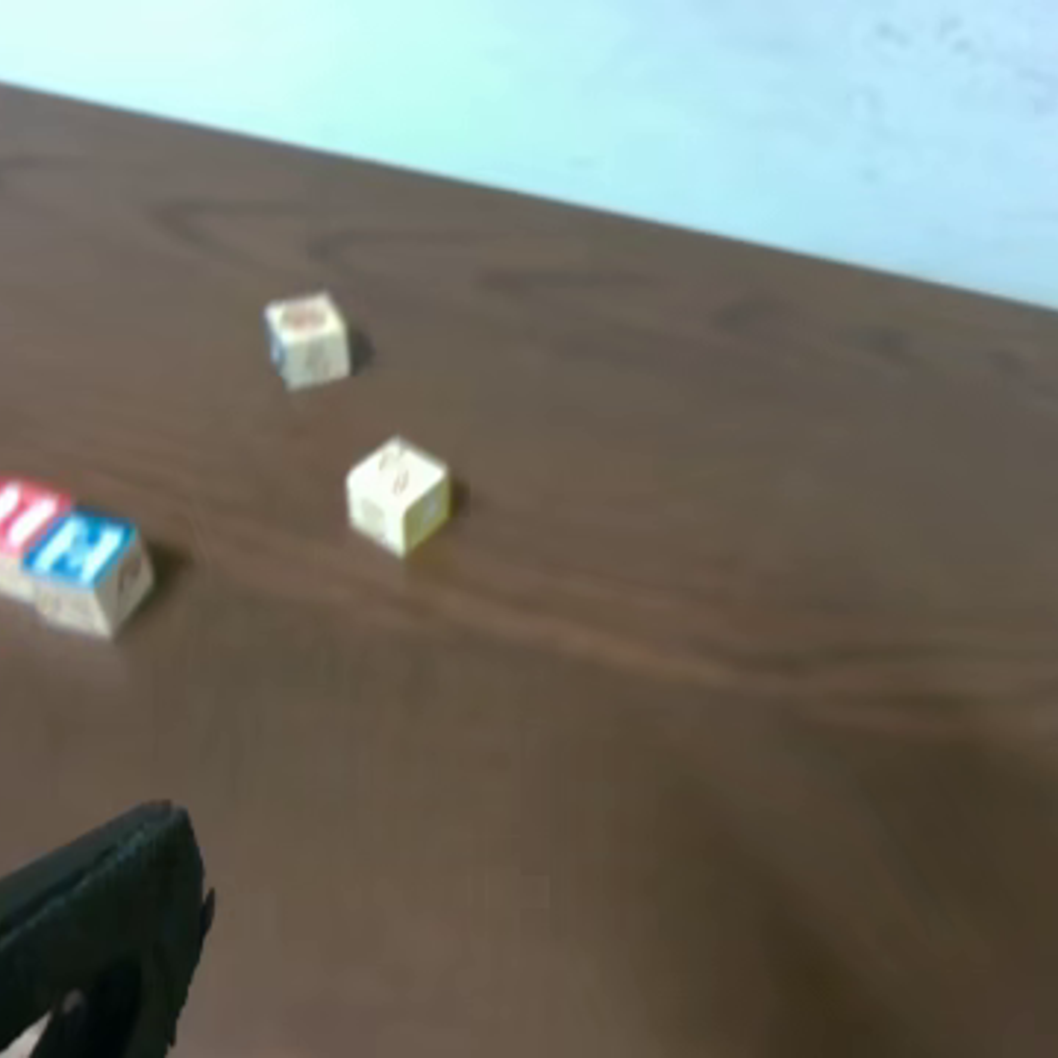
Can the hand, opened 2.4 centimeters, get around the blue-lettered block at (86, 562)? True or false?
False.
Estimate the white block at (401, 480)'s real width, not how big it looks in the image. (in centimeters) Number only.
4.3
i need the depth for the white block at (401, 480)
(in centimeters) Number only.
39.0
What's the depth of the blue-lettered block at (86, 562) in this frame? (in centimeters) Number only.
33.9
